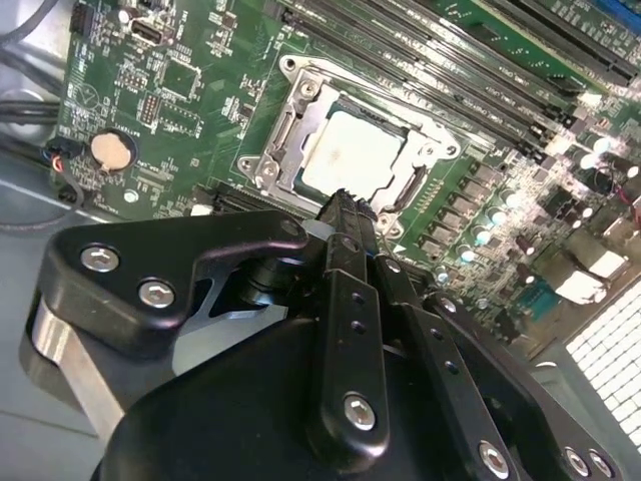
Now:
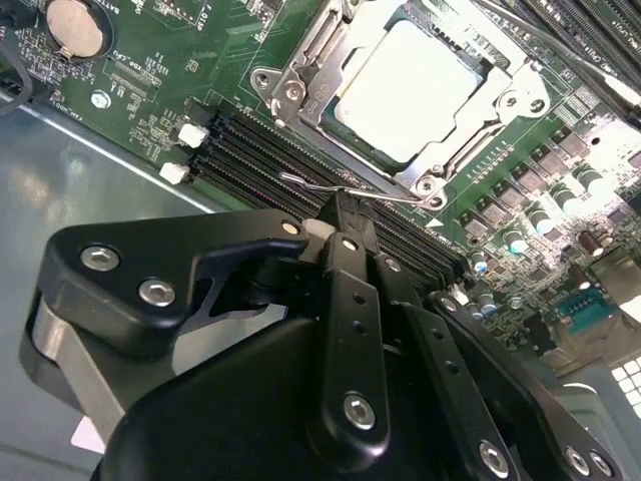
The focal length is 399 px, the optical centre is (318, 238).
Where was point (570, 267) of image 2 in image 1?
[517, 266]
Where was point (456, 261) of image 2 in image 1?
[422, 276]
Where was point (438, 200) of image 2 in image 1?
[396, 230]
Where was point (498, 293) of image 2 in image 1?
[465, 297]
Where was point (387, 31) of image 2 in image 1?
[328, 119]
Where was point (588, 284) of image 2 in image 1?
[532, 277]
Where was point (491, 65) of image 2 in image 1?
[408, 129]
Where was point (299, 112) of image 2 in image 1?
[277, 183]
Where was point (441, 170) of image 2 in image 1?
[392, 208]
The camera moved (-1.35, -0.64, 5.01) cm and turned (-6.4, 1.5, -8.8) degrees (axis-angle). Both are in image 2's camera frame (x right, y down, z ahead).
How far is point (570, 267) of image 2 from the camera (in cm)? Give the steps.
Match in image 1: (517, 266)
Lens distortion: small
With the camera's turn undone = (517, 266) rotated by (6.4, -1.5, 8.8) degrees = (500, 250)
Parallax in x = 500 - 570 = -70 px
Pixels from centre = 500 - 318 = 182 px
Depth = (focal length * move right - pixels from centre * move ahead) / parallax = (399 * (-1.35) - 182 * 5.01) / (-70) = (-538.65 - 911.82) / (-70) = -1450.47 / (-70) = 20.7 cm
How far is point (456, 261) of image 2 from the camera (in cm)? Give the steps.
Match in image 1: (422, 276)
Lens distortion: small
With the camera's turn undone = (422, 276) rotated by (6.4, -1.5, 8.8) degrees = (407, 246)
Parallax in x = 407 - 456 = -49 px
Pixels from centre = 407 - 318 = 89 px
Depth = (focal length * move right - pixels from centre * move ahead) / parallax = (399 * (-1.35) - 89 * 5.01) / (-49) = (-538.65 - 445.89) / (-49) = -984.54 / (-49) = 20.1 cm
